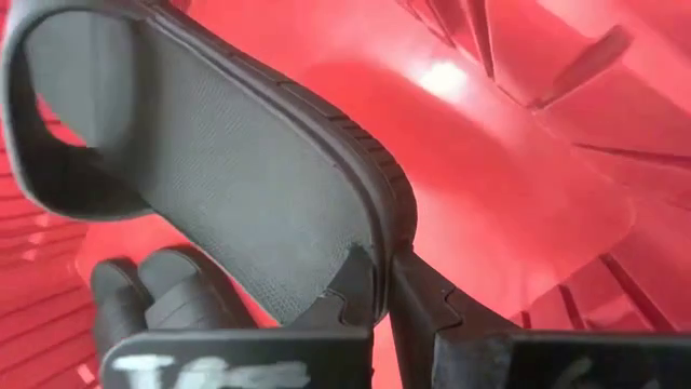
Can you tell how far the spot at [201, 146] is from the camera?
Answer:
15.1 cm
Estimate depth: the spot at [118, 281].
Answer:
40.8 cm
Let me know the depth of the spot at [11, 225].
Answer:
36.6 cm
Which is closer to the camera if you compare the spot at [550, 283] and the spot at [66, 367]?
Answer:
The spot at [550, 283]
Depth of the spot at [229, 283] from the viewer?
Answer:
36.8 cm
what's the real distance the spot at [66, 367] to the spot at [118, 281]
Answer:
11.6 cm
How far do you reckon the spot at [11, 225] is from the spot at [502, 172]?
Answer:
47.8 cm
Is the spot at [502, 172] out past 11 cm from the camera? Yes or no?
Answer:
Yes
